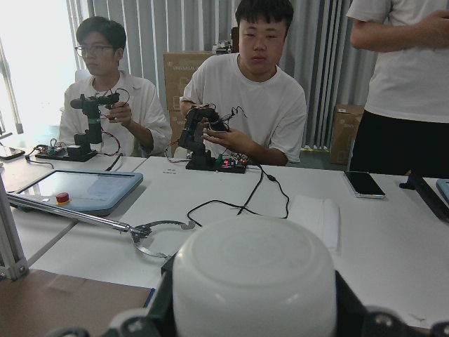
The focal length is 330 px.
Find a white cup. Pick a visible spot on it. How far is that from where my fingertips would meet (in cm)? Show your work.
Where the fingertips would meet: at (249, 286), depth ~ 16.0 cm
White cup: at (253, 275), depth ~ 10.7 cm
Forward = object depth - fingertip depth = 10.7 - 16.0 = -5.3 cm
Right of the fingertips ~ -0.3 cm
Down from the fingertips ~ -2.3 cm
Total distance = sqrt(forward**2 + right**2 + down**2) = sqrt((-5.3)**2 + (-0.3)**2 + (-2.3)**2) = 5.8 cm
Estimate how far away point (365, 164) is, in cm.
128.3
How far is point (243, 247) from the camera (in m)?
0.121
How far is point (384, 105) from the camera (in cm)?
116.0
